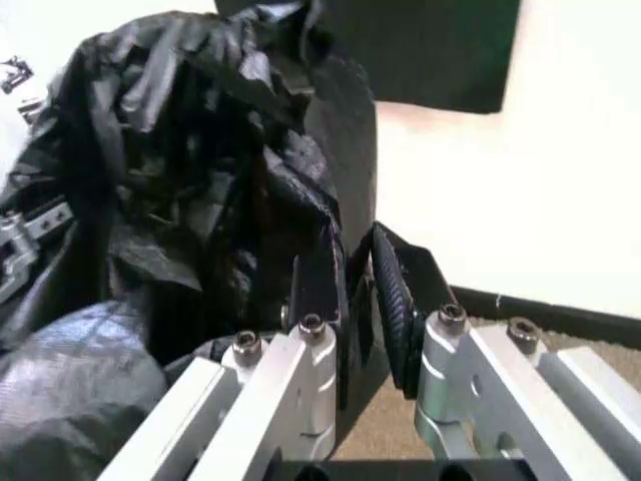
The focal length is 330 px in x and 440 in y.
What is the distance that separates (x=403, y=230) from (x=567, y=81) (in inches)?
10.67

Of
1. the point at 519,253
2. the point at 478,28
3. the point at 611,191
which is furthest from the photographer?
the point at 519,253

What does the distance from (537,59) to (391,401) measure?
436 mm

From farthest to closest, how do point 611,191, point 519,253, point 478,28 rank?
point 519,253, point 611,191, point 478,28

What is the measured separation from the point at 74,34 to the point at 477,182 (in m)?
0.677

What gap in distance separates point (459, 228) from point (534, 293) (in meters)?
0.160

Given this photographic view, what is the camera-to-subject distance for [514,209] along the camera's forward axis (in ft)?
1.493

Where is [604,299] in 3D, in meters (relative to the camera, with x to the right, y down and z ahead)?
(0.443, 0.068, 0.488)

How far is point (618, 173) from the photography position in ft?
1.236

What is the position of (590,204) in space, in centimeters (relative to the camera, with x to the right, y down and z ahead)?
(35.3, -3.4, 41.0)

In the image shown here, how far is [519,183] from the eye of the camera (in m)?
0.429

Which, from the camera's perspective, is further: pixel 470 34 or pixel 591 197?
pixel 591 197

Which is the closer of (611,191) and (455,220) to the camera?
(611,191)

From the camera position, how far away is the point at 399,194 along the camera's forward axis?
0.512 metres

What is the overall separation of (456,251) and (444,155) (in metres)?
0.150

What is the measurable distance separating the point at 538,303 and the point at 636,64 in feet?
1.032

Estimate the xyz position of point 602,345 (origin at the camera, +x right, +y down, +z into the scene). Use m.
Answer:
(0.478, 0.132, 0.530)

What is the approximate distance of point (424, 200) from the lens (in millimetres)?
503

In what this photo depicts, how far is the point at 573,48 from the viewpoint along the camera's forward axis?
0.323 m

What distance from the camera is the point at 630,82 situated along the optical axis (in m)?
0.323

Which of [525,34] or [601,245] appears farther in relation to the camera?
[601,245]

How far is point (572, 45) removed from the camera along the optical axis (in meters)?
0.321

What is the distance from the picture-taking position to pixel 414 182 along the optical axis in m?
0.489
